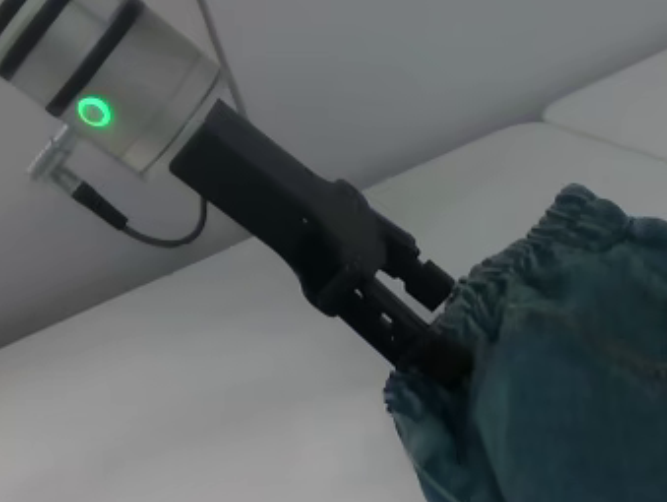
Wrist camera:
Q: If I'm looking through this camera, how far away is point [573, 485] (mm)? Roughly is fine.
A: 441 millimetres.
Q: If I'm looking through this camera, how far away is point [138, 327] (mm)? Roughly is fine.
A: 752 millimetres.
Q: If I'm looking through this camera, how far away is point [422, 81] (mm)? Roughly is fine.
A: 857 millimetres.
Q: If I'm looking through this camera, how far away is point [26, 499] (mm)? Roughly is fine.
A: 596 millimetres.
